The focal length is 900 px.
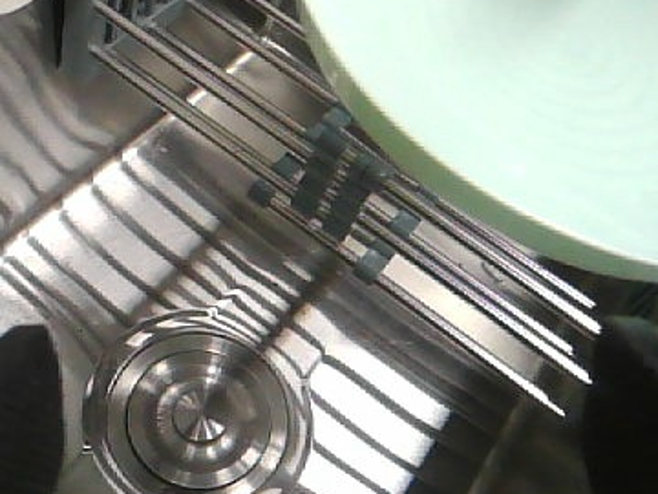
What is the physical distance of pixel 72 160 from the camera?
56.2cm

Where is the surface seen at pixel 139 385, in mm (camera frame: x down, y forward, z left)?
(82, 552, 113)

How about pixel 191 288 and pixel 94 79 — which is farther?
pixel 191 288

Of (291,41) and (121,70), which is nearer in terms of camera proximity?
(121,70)

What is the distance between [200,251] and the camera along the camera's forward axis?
1.974ft

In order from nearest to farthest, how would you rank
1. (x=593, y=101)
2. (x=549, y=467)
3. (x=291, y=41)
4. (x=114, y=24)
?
(x=593, y=101) → (x=114, y=24) → (x=549, y=467) → (x=291, y=41)

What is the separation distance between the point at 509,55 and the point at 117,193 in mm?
349

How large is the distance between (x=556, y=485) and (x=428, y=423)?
105 millimetres

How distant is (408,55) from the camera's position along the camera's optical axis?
302 millimetres

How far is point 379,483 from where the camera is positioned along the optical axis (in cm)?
56.0

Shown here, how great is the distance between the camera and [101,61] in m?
0.48

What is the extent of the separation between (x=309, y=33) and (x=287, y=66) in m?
0.25

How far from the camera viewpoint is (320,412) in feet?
1.89

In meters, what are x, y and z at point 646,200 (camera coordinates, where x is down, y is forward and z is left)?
(-0.015, 0.297, -0.104)

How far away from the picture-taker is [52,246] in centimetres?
57.3

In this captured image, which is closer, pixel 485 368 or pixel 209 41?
pixel 209 41

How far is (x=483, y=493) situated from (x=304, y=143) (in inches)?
10.05

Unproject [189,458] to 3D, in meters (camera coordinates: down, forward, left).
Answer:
(0.122, 0.541, 0.082)

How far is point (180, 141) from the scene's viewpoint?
0.63 meters

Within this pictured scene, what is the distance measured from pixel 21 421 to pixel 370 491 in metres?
0.48

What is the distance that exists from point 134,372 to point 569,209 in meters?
0.34

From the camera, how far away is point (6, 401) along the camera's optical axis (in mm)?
97

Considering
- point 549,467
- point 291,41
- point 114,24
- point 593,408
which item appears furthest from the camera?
point 291,41
